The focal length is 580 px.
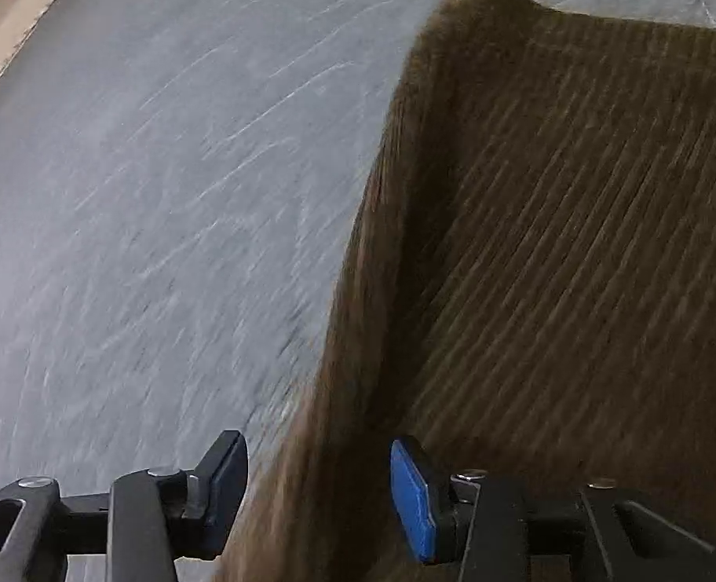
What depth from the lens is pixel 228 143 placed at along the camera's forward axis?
1.181ft

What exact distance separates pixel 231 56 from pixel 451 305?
325 millimetres

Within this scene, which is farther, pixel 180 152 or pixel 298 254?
pixel 180 152

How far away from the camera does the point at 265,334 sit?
0.271 meters

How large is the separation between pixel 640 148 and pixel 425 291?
0.084 m

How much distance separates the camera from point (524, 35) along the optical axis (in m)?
0.207

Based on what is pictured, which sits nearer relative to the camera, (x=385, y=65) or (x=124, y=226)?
(x=385, y=65)

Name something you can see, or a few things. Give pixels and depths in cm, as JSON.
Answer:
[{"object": "pant leg", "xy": [641, 271], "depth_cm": 15.2}]

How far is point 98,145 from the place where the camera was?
0.480 metres

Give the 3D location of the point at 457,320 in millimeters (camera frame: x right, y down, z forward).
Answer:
(29, 9, 172)

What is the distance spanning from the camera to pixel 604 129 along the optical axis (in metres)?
0.177

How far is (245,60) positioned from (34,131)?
380 mm

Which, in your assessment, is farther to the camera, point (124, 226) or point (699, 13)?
point (124, 226)

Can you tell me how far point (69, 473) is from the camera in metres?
0.308

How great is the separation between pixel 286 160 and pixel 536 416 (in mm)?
219

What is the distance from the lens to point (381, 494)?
0.524 ft

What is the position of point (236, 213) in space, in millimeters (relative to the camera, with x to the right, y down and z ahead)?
(-67, -43, 322)

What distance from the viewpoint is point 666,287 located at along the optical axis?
5.78 inches
